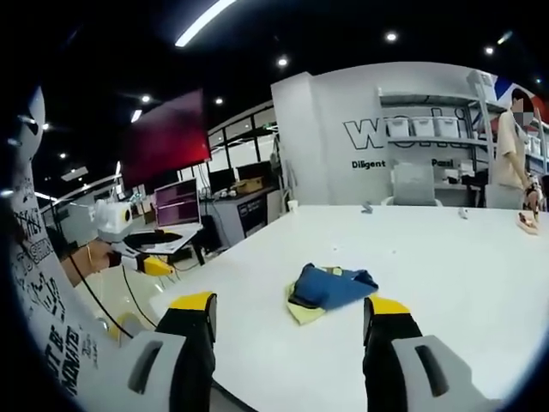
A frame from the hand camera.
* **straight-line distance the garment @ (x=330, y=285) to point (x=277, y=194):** 2.6 m
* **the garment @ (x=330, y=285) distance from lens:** 0.4 m
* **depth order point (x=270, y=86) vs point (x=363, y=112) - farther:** Point (x=270, y=86)
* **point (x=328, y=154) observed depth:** 2.8 m
